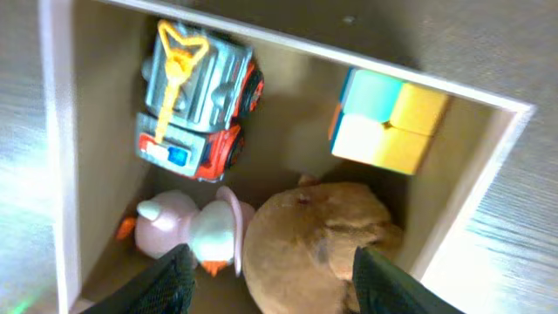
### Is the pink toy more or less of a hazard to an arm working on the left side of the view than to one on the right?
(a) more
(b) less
a

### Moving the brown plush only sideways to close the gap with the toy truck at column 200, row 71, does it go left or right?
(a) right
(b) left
b

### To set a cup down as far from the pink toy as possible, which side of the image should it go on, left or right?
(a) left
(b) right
b

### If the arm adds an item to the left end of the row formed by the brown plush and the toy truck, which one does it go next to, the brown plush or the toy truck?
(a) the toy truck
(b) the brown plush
a

